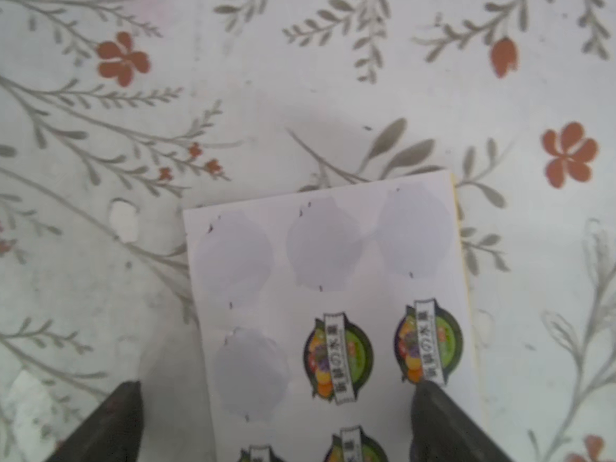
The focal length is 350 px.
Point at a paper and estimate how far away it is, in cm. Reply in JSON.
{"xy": [328, 274], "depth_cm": 9.2}
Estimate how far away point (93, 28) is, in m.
0.094
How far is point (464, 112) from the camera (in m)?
0.092
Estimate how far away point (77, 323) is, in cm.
9.4
